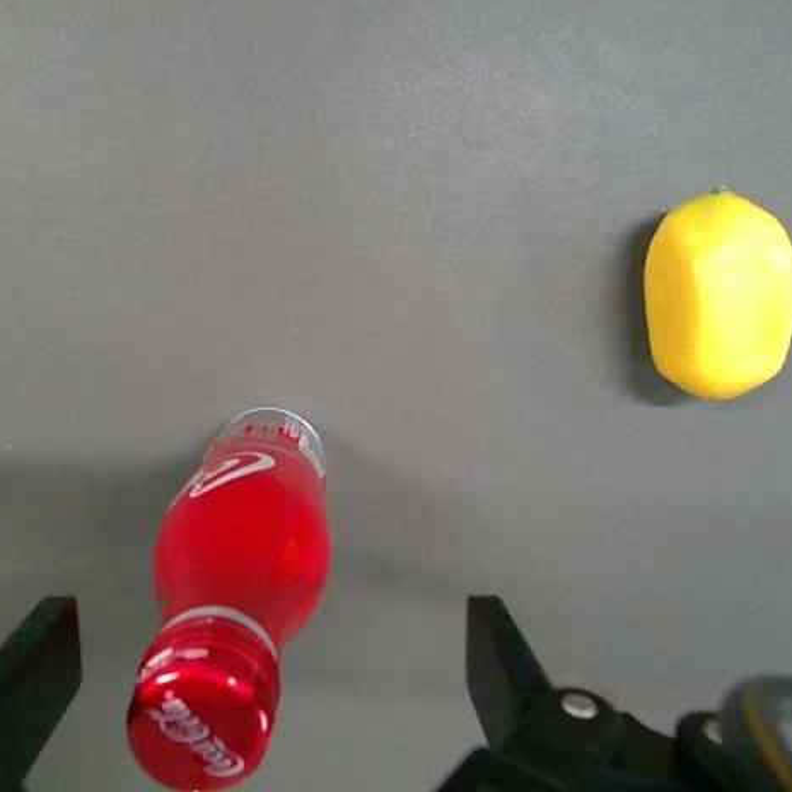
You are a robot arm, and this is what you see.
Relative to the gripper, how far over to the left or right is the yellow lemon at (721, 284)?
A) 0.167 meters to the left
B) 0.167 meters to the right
B
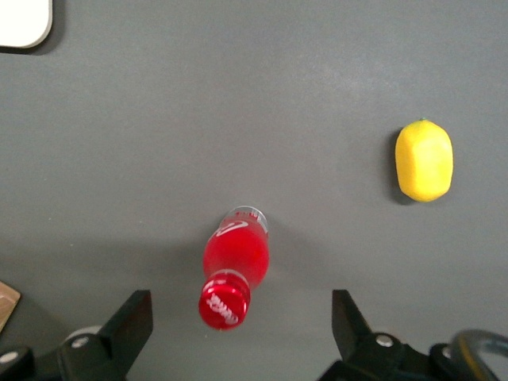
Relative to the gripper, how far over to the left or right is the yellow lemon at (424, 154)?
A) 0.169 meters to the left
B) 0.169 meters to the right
B
